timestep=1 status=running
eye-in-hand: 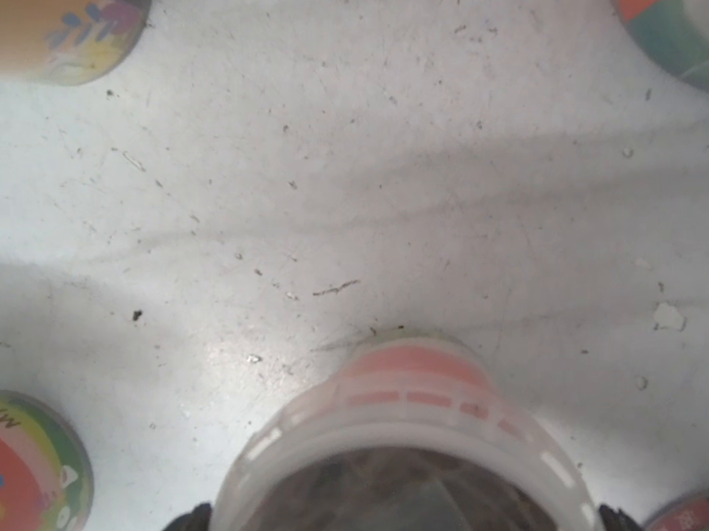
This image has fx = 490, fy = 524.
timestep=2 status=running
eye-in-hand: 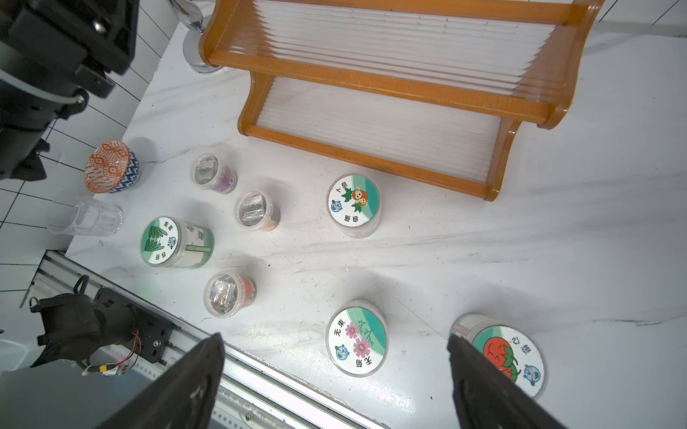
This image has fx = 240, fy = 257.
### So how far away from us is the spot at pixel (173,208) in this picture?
20.6 inches

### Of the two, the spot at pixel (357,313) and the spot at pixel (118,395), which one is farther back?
the spot at pixel (118,395)

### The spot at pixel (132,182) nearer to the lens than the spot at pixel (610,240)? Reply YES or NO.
NO

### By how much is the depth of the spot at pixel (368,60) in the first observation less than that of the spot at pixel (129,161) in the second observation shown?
15.1 inches

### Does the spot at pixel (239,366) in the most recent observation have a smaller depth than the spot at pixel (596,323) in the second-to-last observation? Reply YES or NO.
NO

